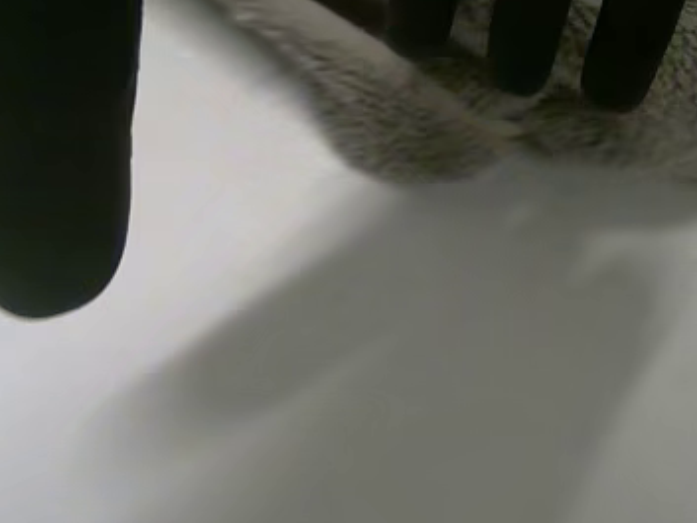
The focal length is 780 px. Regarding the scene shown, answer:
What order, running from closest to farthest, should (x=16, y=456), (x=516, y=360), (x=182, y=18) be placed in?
(x=16, y=456) → (x=516, y=360) → (x=182, y=18)

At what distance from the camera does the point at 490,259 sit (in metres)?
0.207

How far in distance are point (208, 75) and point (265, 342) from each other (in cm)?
8.7

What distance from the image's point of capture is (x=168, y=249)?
19.2 centimetres

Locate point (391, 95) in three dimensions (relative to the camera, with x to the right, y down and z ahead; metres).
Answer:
(0.013, -0.047, 0.222)

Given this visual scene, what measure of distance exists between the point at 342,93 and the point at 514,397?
0.100 m

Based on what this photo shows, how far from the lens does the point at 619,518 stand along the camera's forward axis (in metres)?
0.168

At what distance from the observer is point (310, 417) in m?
0.172

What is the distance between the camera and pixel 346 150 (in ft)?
0.717

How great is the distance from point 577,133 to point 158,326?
0.128m

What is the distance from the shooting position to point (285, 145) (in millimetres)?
217

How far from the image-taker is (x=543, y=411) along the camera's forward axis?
18.2 centimetres

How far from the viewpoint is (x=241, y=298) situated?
0.614 feet

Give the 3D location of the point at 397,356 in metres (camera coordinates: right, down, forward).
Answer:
(0.012, 0.022, 0.184)

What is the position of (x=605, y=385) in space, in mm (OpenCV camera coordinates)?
(64, 31, 189)

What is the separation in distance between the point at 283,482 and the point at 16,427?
0.179ft

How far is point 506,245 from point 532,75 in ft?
0.234

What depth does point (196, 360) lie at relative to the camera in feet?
0.578

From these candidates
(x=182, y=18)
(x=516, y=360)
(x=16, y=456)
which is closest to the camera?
(x=16, y=456)

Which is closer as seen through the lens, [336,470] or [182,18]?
[336,470]

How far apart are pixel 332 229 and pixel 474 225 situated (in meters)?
0.040

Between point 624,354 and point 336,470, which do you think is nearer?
point 336,470

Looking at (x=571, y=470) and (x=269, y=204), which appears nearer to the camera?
(x=571, y=470)
